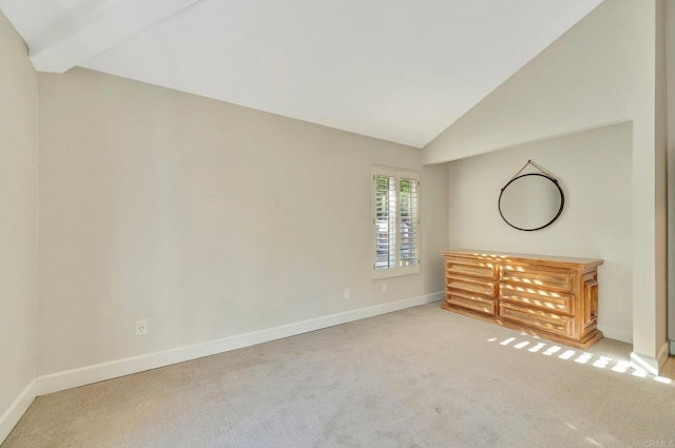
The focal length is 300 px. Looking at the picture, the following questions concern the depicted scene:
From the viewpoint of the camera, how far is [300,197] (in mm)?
3324

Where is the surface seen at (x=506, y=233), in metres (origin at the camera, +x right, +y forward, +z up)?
(2.29, 4.08, -0.13)

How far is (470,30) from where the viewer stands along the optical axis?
8.39ft

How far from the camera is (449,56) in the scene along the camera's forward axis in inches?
109

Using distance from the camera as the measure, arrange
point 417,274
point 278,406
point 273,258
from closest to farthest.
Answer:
1. point 278,406
2. point 273,258
3. point 417,274

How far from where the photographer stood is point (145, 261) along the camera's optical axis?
8.19ft

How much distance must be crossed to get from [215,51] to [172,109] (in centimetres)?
68

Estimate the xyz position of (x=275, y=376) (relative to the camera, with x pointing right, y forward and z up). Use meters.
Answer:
(-0.49, 2.38, -1.21)

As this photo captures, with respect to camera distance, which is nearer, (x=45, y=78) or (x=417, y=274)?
(x=45, y=78)

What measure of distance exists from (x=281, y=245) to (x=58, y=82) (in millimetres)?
2155

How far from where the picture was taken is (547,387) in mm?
2203

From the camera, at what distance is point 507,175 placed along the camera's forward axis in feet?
13.3

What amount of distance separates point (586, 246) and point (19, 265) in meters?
4.96

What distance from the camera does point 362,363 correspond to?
2600mm

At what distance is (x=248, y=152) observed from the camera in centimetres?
299

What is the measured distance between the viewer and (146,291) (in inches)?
98.6

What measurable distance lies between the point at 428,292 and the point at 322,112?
3.04m

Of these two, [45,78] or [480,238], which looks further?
[480,238]

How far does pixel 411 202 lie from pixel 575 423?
2945 mm

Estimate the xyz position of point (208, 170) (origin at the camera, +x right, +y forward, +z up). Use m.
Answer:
(-1.19, 2.78, 0.50)

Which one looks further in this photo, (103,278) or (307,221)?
(307,221)

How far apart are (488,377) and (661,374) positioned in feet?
4.47

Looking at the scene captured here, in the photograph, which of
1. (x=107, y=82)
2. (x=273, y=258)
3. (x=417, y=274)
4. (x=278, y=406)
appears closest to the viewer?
(x=278, y=406)
